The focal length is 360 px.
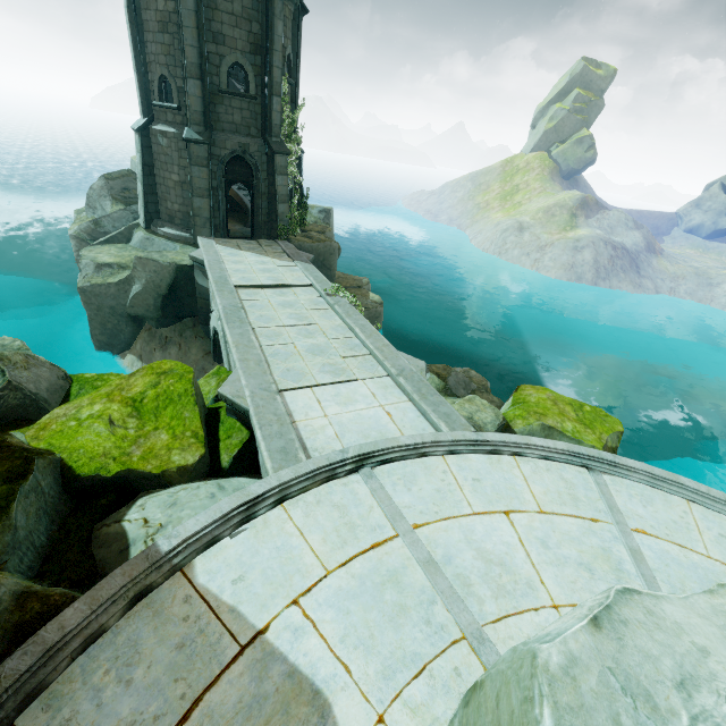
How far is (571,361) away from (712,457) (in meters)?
13.7

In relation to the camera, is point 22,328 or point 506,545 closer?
point 506,545

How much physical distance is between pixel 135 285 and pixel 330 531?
14.5 m

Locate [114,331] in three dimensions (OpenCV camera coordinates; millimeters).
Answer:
(-11093, -1390, 16172)

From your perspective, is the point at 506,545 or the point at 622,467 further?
the point at 622,467

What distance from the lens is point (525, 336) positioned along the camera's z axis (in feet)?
117

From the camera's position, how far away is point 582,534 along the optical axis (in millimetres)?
5805

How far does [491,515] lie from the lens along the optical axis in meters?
5.88

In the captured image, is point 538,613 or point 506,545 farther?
point 506,545

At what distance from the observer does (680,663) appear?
96 centimetres

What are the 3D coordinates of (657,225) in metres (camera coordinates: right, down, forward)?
(50.23, -23.52, 61.94)

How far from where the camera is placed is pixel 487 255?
46344mm

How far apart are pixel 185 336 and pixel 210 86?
10.1 m

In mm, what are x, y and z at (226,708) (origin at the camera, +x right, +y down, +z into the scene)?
(-1322, 3342, 3512)

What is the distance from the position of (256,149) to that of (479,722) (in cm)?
1898

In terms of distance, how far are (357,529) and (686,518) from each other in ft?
19.4

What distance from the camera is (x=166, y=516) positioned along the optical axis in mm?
5629

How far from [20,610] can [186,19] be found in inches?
702

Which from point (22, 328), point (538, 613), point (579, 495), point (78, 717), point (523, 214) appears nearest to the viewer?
point (78, 717)

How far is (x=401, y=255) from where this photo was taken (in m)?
56.8

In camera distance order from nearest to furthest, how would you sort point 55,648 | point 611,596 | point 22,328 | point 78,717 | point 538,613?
point 611,596 < point 78,717 < point 55,648 < point 538,613 < point 22,328

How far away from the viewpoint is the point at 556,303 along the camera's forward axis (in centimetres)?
3806

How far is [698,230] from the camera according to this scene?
57750 millimetres
